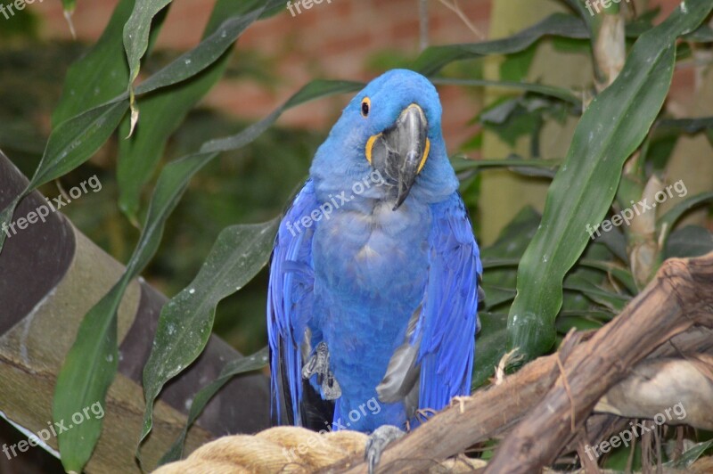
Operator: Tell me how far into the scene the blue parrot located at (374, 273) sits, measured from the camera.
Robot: 150.5 centimeters from the camera.
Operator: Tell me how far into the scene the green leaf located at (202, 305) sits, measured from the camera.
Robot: 142.4 centimeters from the camera.
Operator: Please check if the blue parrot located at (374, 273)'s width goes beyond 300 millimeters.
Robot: nope
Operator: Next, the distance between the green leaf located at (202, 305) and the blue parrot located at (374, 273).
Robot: Around 20.4 centimeters, point to point.
